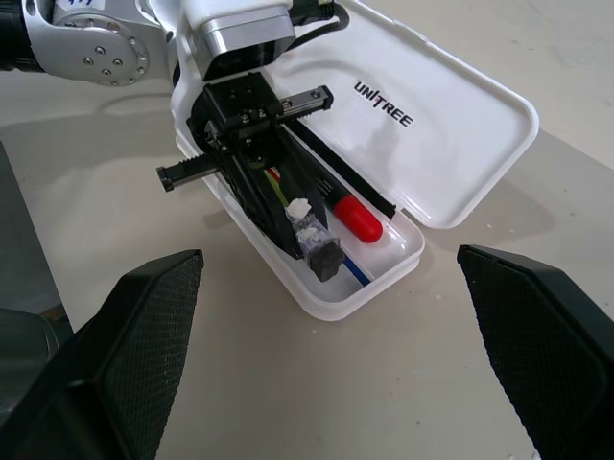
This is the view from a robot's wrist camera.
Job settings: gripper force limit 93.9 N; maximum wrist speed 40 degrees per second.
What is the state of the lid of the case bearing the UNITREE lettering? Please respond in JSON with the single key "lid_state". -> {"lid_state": "open"}
Compute the norm of the vector from the spot at pixel [380, 371] to the open white pencil case at pixel [436, 115]. Answer in millimeters. -> That's roughly 169 mm.
Guess how far the red marker at pixel [356, 218] is from the lens. Answer in millimeters. -> Around 240 mm.
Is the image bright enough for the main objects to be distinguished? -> Yes, the lighting is adequate and the main objects are clearly distinguishable.
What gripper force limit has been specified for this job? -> 93.9 N
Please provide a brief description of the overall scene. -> A robotic arm with a dark gripper is reaching into a white plastic case that rests on a pale surface. The case holds several slender items, including one with a red end. Two dark gripper fingers belonging to the camera-bearing arm appear at the lower left and right edges.
